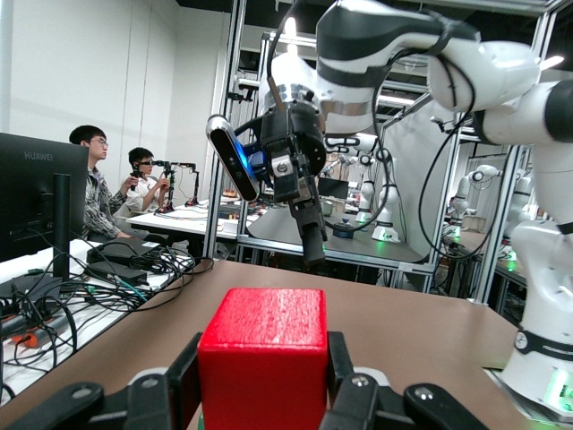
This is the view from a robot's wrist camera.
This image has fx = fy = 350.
depth from camera for the red block near x=261, y=359
Give it in inches. Roughly is fine. Just the number.
=> 5
Depth estimate for pixel x=29, y=219, please. Give it in inches. Roughly is fine. Just the number.
=> 36
Determine the additional camera distance of pixel x=440, y=198 over pixel x=553, y=159. Give it in inches. Roughly is fine. Just the number.
=> 60
What distance separates pixel x=261, y=348 from the camera, in inches? Roughly is fine. Just the number.
=> 5
